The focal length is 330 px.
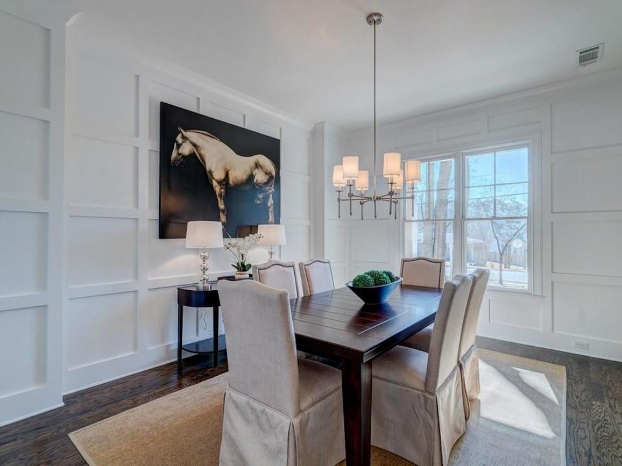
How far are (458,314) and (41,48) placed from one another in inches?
131

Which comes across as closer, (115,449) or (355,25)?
(115,449)

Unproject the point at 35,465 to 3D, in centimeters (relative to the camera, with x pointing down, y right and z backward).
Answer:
(126, -149, -175)

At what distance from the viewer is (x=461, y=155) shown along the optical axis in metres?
4.27

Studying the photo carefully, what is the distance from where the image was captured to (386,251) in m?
4.86

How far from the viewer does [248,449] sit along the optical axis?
1622 mm

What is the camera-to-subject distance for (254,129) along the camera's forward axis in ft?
13.4

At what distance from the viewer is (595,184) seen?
11.2 ft

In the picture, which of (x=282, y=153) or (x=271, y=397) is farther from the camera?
(x=282, y=153)

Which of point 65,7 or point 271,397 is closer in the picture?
point 271,397

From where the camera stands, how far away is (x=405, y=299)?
103 inches

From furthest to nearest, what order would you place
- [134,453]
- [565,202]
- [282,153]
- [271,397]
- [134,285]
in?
1. [282,153]
2. [565,202]
3. [134,285]
4. [134,453]
5. [271,397]

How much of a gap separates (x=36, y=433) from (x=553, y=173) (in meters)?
5.06

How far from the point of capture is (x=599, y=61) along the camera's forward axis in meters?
3.10

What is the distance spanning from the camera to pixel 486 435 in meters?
2.05

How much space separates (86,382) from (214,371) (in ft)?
3.30

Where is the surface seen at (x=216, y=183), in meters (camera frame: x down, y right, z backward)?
(-0.55, -1.04, -3.54)

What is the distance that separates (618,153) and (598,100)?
0.60 meters

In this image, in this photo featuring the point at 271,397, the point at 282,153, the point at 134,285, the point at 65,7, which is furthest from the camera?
the point at 282,153

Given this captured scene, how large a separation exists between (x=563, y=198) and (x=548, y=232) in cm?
40

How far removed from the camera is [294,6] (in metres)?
2.35

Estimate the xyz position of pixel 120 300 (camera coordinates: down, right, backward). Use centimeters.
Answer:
(59, -169, -287)

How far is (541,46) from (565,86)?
0.98 meters
